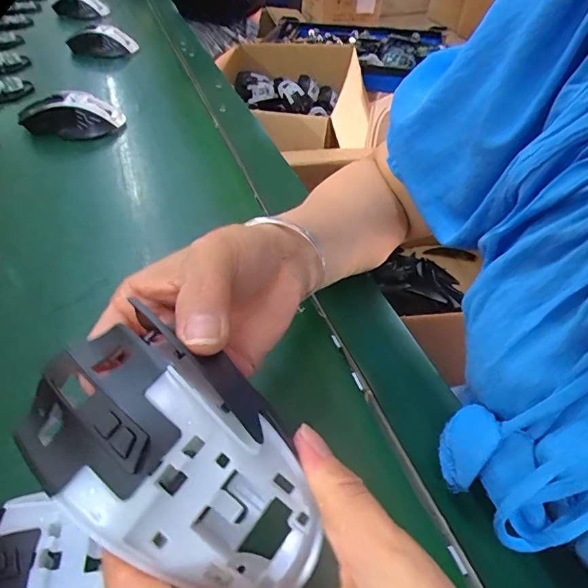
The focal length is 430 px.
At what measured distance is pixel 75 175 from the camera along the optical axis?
485 millimetres

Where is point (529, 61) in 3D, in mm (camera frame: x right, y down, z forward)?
(108, -107, 199)

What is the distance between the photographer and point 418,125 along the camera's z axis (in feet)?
0.917

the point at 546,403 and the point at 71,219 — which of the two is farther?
the point at 71,219

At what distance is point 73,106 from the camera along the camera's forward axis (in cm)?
49.7

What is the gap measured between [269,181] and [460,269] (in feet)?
1.653

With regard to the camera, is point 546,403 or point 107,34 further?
point 107,34

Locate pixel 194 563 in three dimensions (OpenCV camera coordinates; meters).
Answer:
(-0.030, 0.080, 0.129)

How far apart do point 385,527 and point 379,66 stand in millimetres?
1465

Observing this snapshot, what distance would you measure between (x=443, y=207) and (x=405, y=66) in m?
1.289

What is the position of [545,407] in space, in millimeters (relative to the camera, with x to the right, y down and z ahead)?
(105, 47, 180)

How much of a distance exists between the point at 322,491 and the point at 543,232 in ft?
0.461

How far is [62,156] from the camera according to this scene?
1.601 feet

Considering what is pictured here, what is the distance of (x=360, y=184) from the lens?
35.2 centimetres

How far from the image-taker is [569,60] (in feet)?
0.599

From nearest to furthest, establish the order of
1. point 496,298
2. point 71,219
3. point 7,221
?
point 496,298 < point 7,221 < point 71,219

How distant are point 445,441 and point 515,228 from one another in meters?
0.115

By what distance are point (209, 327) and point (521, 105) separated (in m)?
0.177

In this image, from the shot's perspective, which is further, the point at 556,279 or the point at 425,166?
the point at 425,166

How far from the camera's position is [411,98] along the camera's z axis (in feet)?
0.972

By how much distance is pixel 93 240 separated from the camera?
0.534 metres

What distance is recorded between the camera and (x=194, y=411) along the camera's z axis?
144mm

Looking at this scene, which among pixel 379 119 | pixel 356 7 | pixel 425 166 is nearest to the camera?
pixel 425 166
